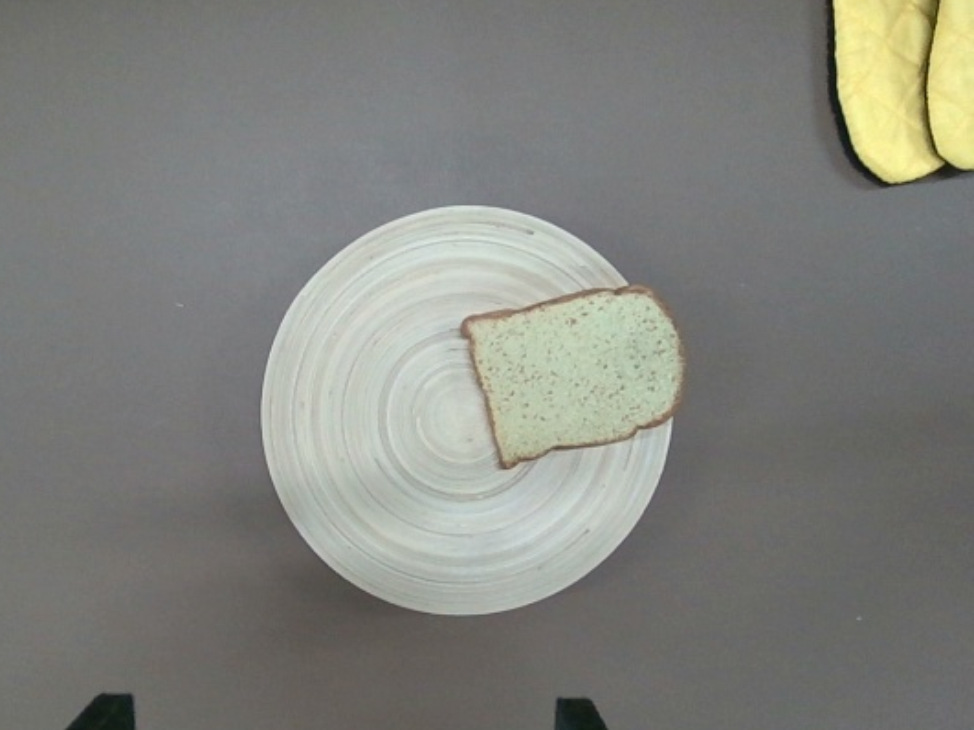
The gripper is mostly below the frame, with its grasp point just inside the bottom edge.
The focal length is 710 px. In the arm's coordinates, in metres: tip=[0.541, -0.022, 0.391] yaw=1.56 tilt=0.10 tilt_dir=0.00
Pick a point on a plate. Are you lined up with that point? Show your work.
Plate: pixel (393, 485)
Going straight down, the gripper lands at: (378, 429)
Offset right in the image ~ 0.010 m
Offset up in the image ~ -0.043 m
Image right, in the arm's axes = (cos(yaw), sin(yaw)) = (cos(1.56), sin(1.56)) = (0.011, 1.000)
Image up, in the arm's axes = (-sin(yaw), cos(yaw)) = (-1.000, 0.011)
Move = offset right * image right + offset up * image up = 0.010 * (0.011, 1.000) + (-0.043) * (-1.000, 0.011) = (0.043, 0.010) m
Target = tip + move = (0.541, -0.022) + (0.043, 0.010) = (0.584, -0.012) m
Distance to move = sqrt(0.043**2 + 0.010**2) = 0.044 m
Lined up (within 0.02 m)? 0.044 >= 0.02, so no
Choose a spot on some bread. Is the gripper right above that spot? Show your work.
Bread: pixel (580, 369)
Going straight down, the gripper lands at: (378, 429)
Offset right in the image ~ 0.144 m
Offset up in the image ~ 0.046 m
Image right, in the arm's axes = (cos(yaw), sin(yaw)) = (cos(1.56), sin(1.56)) = (0.011, 1.000)
Image up, in the arm's axes = (-sin(yaw), cos(yaw)) = (-1.000, 0.011)
Move = offset right * image right + offset up * image up = 0.144 * (0.011, 1.000) + 0.046 * (-1.000, 0.011) = (-0.044, 0.145) m
Target = tip + move = (0.541, -0.022) + (-0.044, 0.145) = (0.497, 0.123) m
Distance to move = sqrt((-0.044)**2 + 0.145**2) = 0.152 m
Lined up (within 0.02 m)? 0.152 >= 0.02, so no
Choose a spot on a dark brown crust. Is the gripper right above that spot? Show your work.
Dark brown crust: pixel (630, 288)
Going straight down, the gripper lands at: (378, 429)
Offset right in the image ~ 0.173 m
Offset up in the image ~ 0.100 m
Image right, in the arm's axes = (cos(yaw), sin(yaw)) = (cos(1.56), sin(1.56)) = (0.011, 1.000)
Image up, in the arm's axes = (-sin(yaw), cos(yaw)) = (-1.000, 0.011)
Move = offset right * image right + offset up * image up = 0.173 * (0.011, 1.000) + 0.100 * (-1.000, 0.011) = (-0.098, 0.174) m
Target = tip + move = (0.541, -0.022) + (-0.098, 0.174) = (0.443, 0.152) m
Distance to move = sqrt((-0.098)**2 + 0.174**2) = 0.200 m
Lined up (within 0.02 m)? 0.200 >= 0.02, so no
